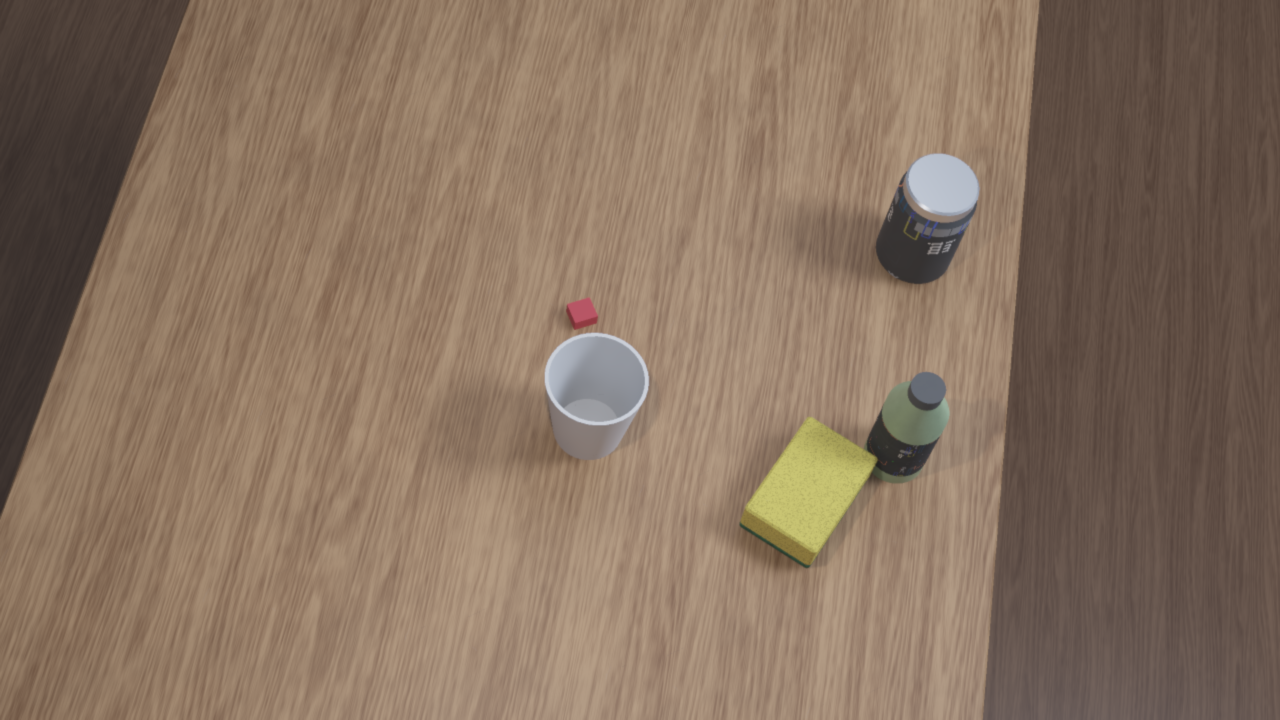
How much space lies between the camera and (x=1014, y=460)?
2.751 m

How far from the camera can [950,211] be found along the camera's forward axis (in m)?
1.671

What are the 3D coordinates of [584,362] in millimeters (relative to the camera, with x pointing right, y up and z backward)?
(-48, -2, -1631)

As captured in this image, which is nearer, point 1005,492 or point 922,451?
point 922,451

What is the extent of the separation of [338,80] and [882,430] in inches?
24.74

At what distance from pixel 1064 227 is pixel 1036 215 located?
1.85 inches

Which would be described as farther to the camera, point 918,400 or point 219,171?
point 219,171

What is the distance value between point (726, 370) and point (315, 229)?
0.398 m

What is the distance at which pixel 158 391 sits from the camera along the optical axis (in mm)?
1640

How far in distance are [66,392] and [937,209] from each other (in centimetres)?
77.5

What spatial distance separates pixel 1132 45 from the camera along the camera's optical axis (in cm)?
315.0

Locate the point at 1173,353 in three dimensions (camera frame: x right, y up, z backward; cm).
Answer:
(80.9, 1.0, -286.8)

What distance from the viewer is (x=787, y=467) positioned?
1.626 meters

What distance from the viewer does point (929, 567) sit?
1.637m

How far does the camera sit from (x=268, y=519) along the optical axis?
1.594m

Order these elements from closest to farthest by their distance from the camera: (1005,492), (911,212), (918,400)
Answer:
(918,400) < (911,212) < (1005,492)

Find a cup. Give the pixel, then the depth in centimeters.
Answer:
[594,393], 166.9 centimeters

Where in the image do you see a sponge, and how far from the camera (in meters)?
(807, 492), 1.617 meters

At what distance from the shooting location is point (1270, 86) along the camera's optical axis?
3.138m
